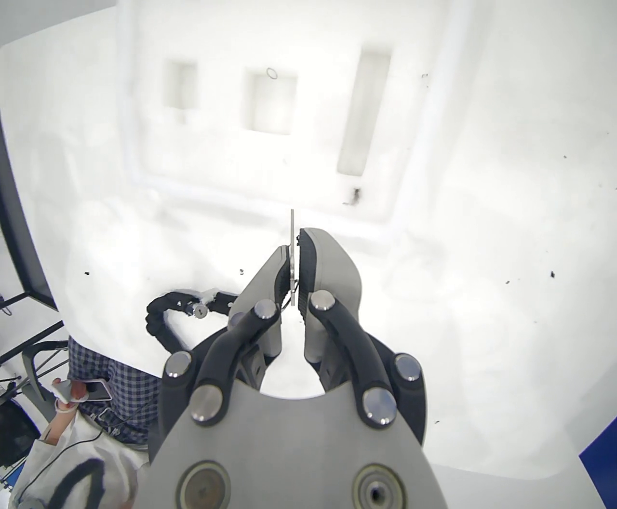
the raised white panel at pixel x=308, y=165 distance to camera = 8.3 in
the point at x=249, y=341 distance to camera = 3.0 in
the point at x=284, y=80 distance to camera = 7.6 in
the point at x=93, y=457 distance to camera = 23.4 in
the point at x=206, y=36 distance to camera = 7.6 in
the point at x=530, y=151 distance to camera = 7.1 in
